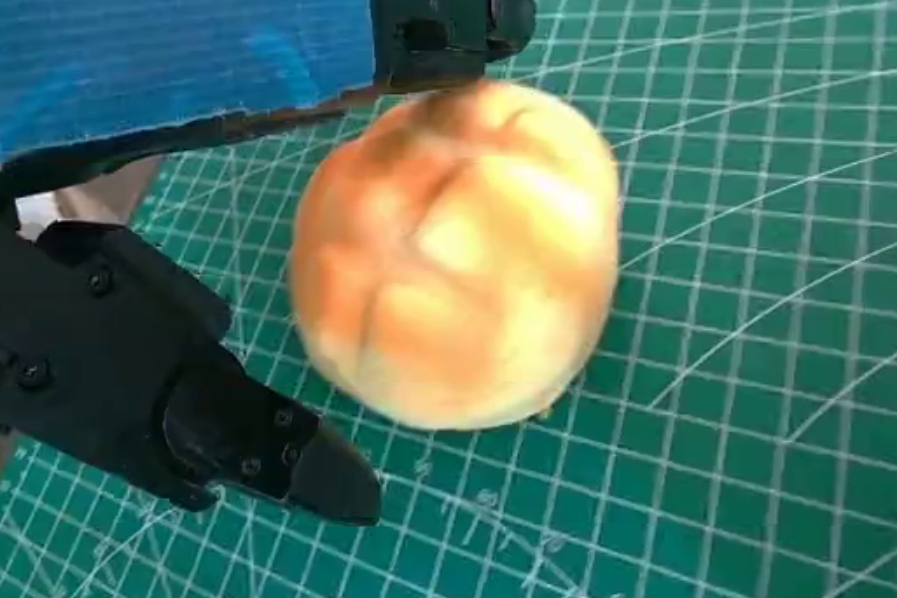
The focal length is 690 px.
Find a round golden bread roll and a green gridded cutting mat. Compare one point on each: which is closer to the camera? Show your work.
Round golden bread roll: pixel (457, 257), depth ≈ 11.8 cm
Green gridded cutting mat: pixel (716, 62), depth ≈ 17.7 cm
Comparison: 11.8 < 17.7
Closer to the camera: round golden bread roll
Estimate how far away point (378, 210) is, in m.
0.124
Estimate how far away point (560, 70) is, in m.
0.196
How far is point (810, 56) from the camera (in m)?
0.167
